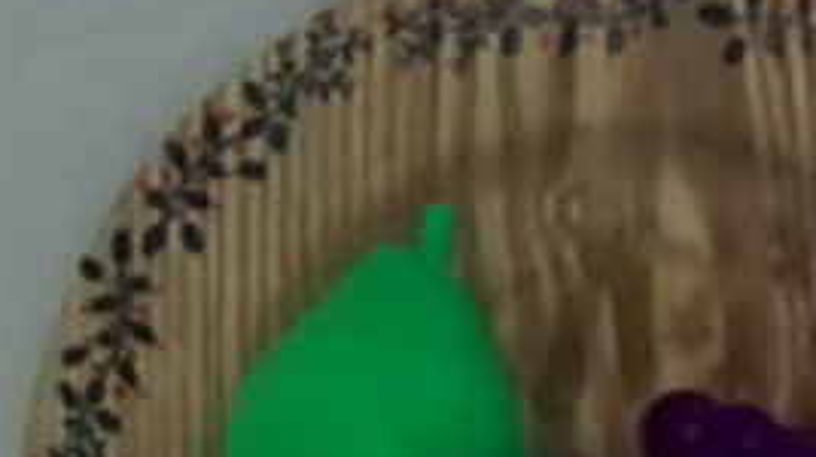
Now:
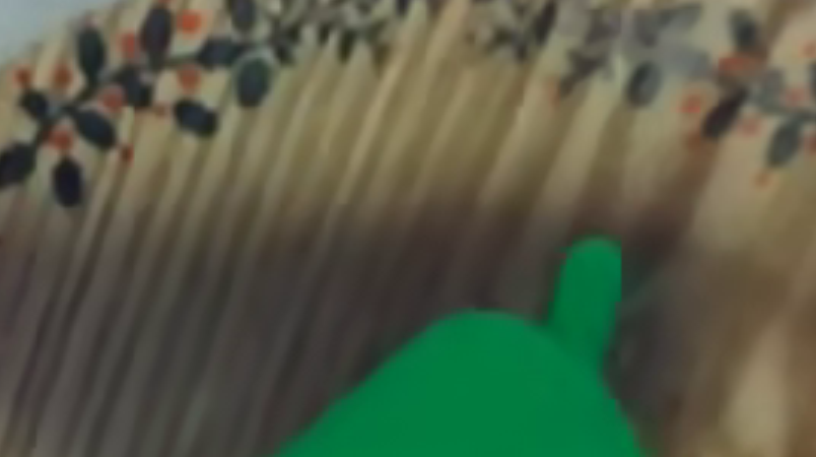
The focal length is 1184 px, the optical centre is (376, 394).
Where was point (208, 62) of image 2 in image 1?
[248, 135]
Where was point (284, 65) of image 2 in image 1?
[293, 119]
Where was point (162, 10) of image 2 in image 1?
[210, 115]
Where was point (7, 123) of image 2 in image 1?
[143, 215]
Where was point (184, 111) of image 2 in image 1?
[244, 169]
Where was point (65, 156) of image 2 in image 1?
[184, 222]
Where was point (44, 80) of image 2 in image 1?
[156, 182]
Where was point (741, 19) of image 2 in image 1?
out of view
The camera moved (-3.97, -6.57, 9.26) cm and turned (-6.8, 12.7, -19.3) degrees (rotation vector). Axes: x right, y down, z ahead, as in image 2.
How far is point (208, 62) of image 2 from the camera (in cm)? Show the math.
In image 1: (248, 135)
Lens distortion: too large to triangulate
Depth ~ 18.8 cm
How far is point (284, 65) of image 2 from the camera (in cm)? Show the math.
In image 1: (293, 119)
Lens distortion: too large to triangulate
Depth ~ 18.9 cm
